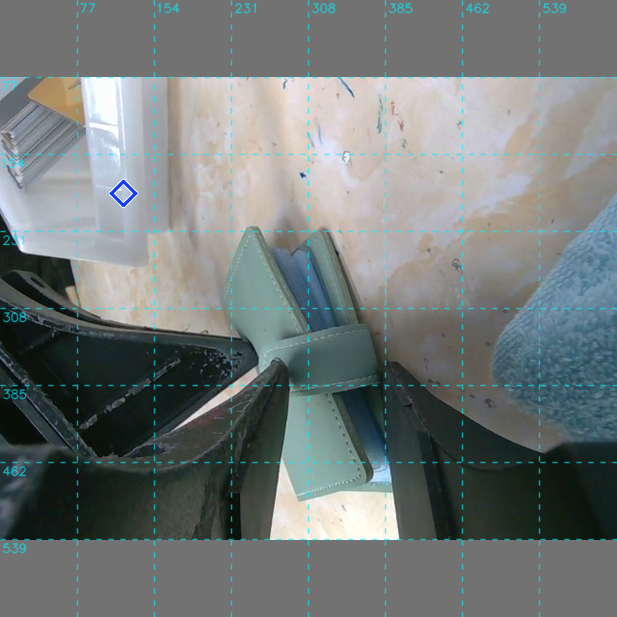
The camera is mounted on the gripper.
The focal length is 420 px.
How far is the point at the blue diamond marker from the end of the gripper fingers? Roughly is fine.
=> 162 mm.
